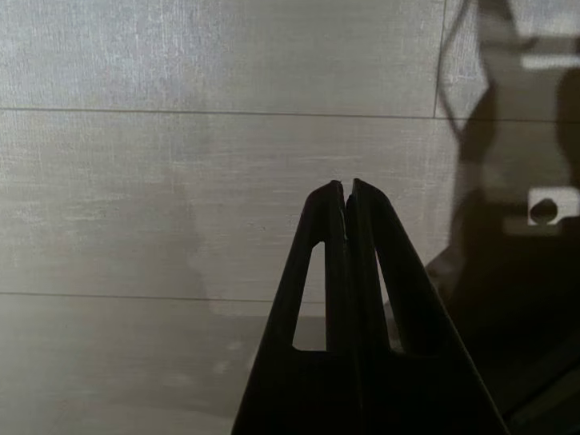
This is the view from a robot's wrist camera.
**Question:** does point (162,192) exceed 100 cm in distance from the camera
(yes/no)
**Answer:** No

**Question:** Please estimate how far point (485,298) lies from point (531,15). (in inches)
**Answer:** About 10.8 in

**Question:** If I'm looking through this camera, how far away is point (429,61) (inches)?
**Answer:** About 18.3 in

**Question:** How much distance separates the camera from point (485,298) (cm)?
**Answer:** About 53.8 cm

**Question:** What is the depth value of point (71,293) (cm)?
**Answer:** About 55.5 cm

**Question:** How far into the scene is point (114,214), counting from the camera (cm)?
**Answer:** About 52.4 cm

